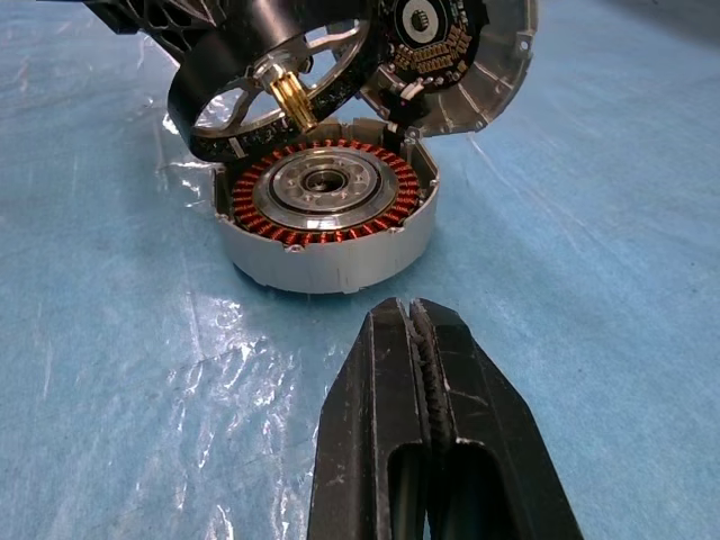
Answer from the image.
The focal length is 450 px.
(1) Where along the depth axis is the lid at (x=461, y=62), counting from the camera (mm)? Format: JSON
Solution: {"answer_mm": 163}
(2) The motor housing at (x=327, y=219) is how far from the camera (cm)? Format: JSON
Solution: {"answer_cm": 16.4}
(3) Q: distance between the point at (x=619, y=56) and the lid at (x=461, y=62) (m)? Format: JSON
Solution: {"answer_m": 0.249}
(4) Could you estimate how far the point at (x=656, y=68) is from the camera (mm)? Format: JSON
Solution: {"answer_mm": 317}
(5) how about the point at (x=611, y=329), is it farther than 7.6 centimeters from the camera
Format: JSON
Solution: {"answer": true}
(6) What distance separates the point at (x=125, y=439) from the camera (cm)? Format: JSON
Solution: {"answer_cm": 14.3}
